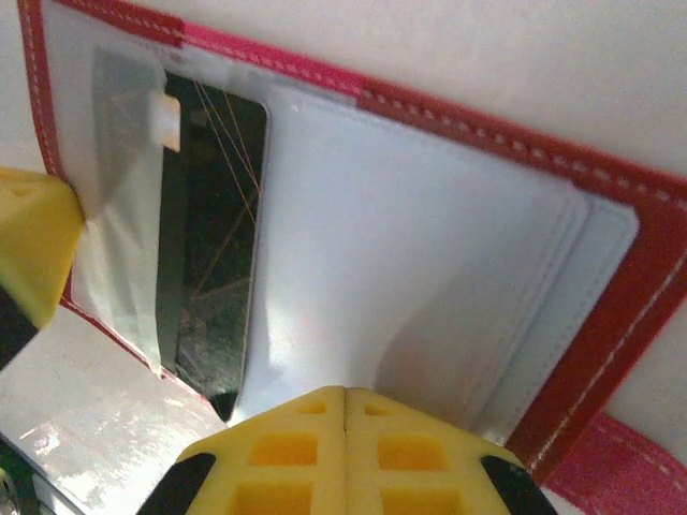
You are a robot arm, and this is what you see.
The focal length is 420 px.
The depth of the surface at <511, 192> is 2.8 in.
The depth of the surface at <615, 274> is 2.6 in.
The depth of the surface at <555, 177> is 2.6 in.
The depth of the surface at <550, 91> is 2.5 in.
The depth of the surface at <680, 373> is 2.7 in.
The depth of the surface at <589, 231> is 2.6 in.
The distance from the camera to the surface at <655, 493> comes out to 3.0 in.
